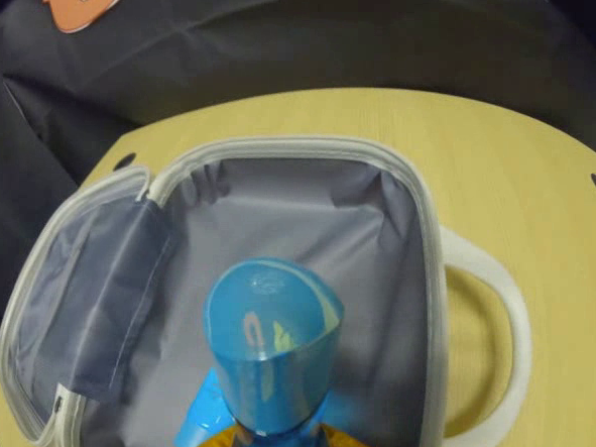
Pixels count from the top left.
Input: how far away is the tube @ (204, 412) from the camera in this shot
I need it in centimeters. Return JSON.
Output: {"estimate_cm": 14.8}
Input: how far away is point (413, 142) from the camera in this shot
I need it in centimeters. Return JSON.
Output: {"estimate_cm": 35.3}
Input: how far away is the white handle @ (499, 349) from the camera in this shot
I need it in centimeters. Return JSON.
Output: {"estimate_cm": 17.4}
